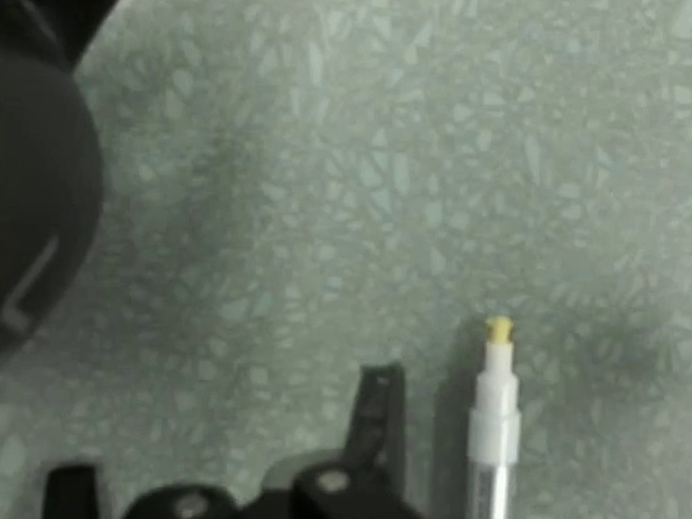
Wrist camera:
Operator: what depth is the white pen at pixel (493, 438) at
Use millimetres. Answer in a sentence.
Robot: In this image, the depth of the white pen at pixel (493, 438) is roughly 180 mm.
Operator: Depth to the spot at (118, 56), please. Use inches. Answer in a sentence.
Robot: The range from the camera to the spot at (118, 56) is 7.1 in.
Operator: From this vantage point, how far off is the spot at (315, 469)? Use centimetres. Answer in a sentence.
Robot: From the lens, the spot at (315, 469) is about 12.1 cm away.
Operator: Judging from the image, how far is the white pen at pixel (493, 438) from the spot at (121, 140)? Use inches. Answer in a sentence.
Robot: The white pen at pixel (493, 438) and the spot at (121, 140) sit about 3.9 in from each other.
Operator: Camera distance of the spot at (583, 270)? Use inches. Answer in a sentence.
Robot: The camera sees the spot at (583, 270) at a depth of 7.3 in.
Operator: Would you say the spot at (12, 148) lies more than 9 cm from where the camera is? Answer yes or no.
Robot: Yes
